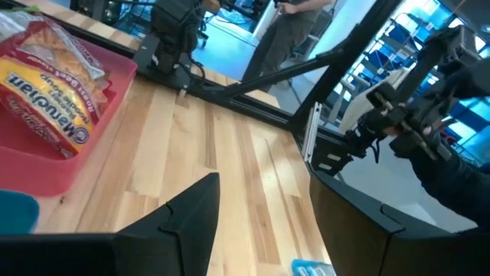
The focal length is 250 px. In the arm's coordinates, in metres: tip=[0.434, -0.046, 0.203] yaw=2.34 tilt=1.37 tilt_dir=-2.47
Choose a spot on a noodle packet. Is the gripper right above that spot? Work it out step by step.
Noodle packet: at (46, 84)
Where the gripper would land: below the image
Error right in the image ≈ -0.199 m
Error up in the image ≈ 0.174 m
Image right, in the arm's axes = (cos(yaw), sin(yaw)) = (cos(2.34), sin(2.34)) = (-0.696, 0.718)
Image up, in the arm's axes = (-sin(yaw), cos(yaw)) = (-0.718, -0.696)
Move = error right × image right + error up × image up = -0.199 × (-0.696, 0.718) + 0.174 × (-0.718, -0.696) = (0.014, -0.264) m
Goal = tip + move = (0.434, -0.046) + (0.014, -0.264) = (0.448, -0.310) m
Distance to move = √(0.014² + (-0.264)²) = 0.264 m
Lined up (within 0.02 m)? 0.264 ≥ 0.02, so no
